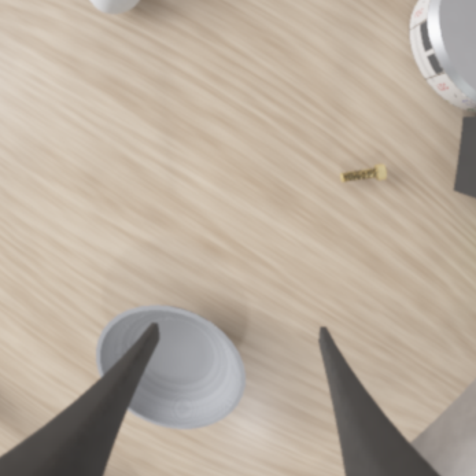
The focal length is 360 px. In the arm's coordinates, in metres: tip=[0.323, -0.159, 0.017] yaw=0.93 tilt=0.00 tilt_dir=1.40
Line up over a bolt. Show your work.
Bolt: pixel (365, 174)
Where the gripper would land: (243, 288)
Gap right in the picture ≈ 0.069 m
Gap up in the picture ≈ 0.073 m
Picture right, in the arm's axes = (cos(yaw), sin(yaw)) = (cos(0.93), sin(0.93)) = (0.598, 0.802)
Picture up, in the arm's axes = (-sin(yaw), cos(yaw)) = (-0.802, 0.598)
Move = gap right · picture right + gap up · picture up = 0.069 · (0.598, 0.802) + 0.073 · (-0.802, 0.598) = (-0.017, 0.099) m
New position = tip + move = (0.323, -0.159) + (-0.017, 0.099) = (0.306, -0.060) m
Distance to move = √((-0.017)² + 0.099²) = 0.100 m
Already lined up (within 0.02 m)? 0.100 ≥ 0.02, so no
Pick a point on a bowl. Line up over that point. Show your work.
Bowl: pixel (177, 368)
Where the gripper would land: (243, 288)
Gap right in the picture ≈ -0.047 m
Gap up in the picture ≈ -0.061 m
Picture right, in the arm's axes = (cos(yaw), sin(yaw)) = (cos(0.93), sin(0.93)) = (0.598, 0.802)
Picture up, in the arm's axes = (-sin(yaw), cos(yaw)) = (-0.802, 0.598)
Move = gap right · picture right + gap up · picture up = -0.047 · (0.598, 0.802) + (-0.061) · (-0.802, 0.598) = (0.021, -0.074) m
New position = tip + move = (0.323, -0.159) + (0.021, -0.074) = (0.344, -0.233) m
Distance to move = √(0.021² + (-0.074)²) = 0.077 m
Already lined up (within 0.02 m)? 0.077 ≥ 0.02, so no
